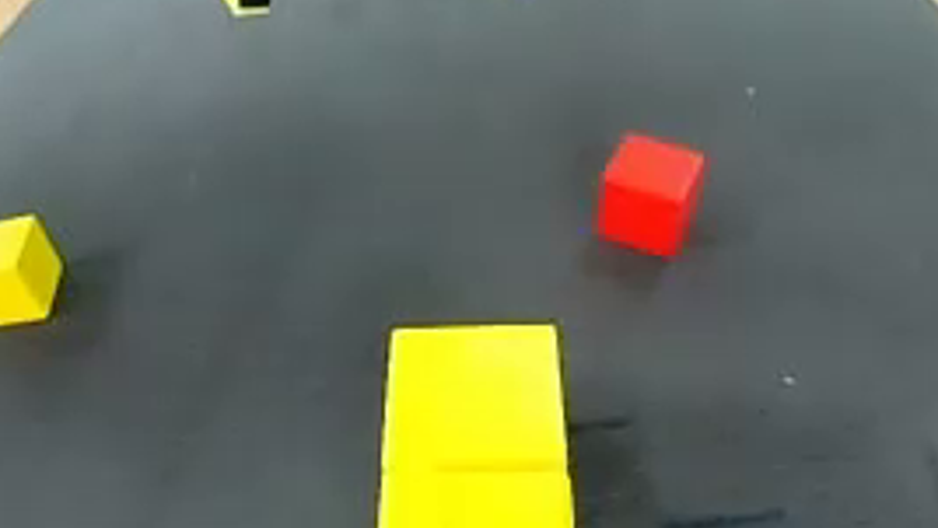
[request] Quick check: width of the red cube located at [656, 180]?
[reply] Close to 1.3 inches.
